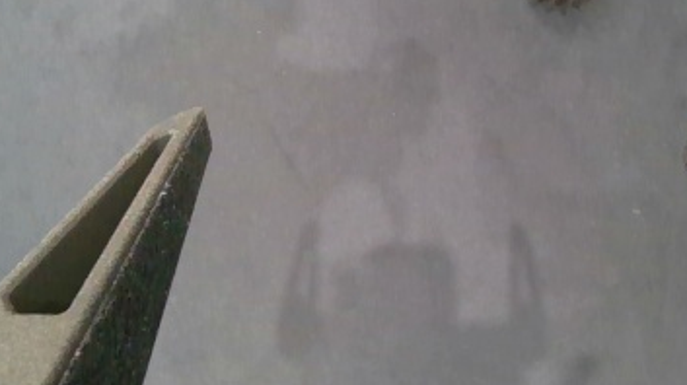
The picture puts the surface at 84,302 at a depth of 8 centimetres.
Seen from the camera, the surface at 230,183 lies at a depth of 33 centimetres.
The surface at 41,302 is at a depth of 9 centimetres.
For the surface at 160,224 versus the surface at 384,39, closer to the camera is the surface at 160,224.
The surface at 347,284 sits 32 centimetres from the camera.
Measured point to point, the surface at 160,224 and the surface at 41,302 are 2 centimetres apart.
